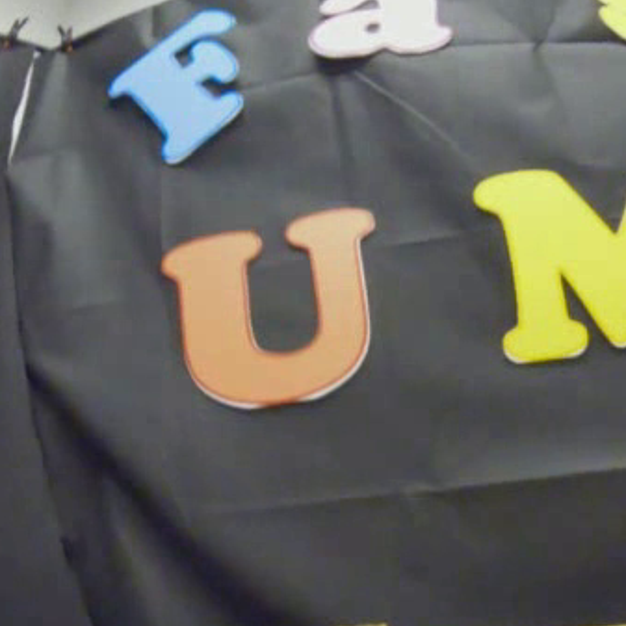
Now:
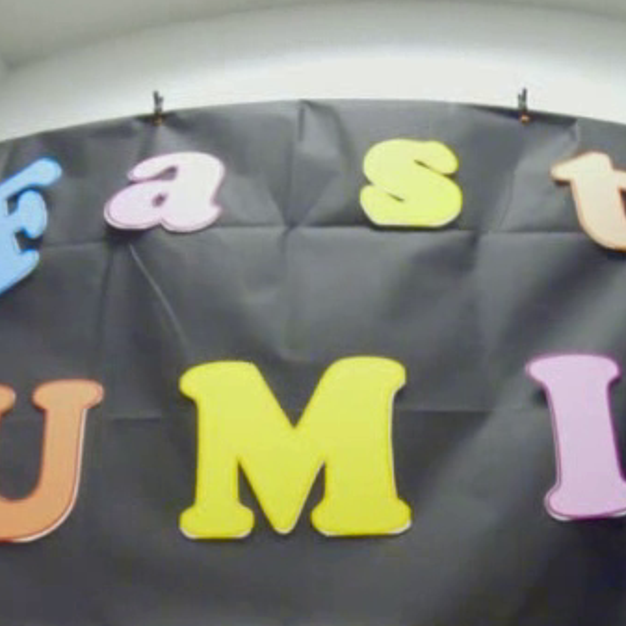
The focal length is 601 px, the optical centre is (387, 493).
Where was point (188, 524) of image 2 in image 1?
[514, 348]
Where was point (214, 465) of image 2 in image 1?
[533, 279]
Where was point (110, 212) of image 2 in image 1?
[316, 44]
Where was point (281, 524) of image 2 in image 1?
[618, 338]
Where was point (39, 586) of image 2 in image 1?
[340, 447]
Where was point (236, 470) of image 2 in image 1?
[560, 283]
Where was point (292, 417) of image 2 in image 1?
[610, 222]
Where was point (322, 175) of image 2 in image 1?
out of view
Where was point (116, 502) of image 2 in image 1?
[419, 335]
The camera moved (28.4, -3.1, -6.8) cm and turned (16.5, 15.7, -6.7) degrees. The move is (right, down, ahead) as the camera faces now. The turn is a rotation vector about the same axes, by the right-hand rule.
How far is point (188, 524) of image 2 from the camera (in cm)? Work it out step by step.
Match in image 1: (514, 348)
Lens distortion: too large to triangulate
Estimated depth ~ 90.4 cm
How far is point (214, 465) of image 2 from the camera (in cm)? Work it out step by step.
Match in image 1: (533, 279)
Lens distortion: too large to triangulate
Estimated depth ~ 92.2 cm
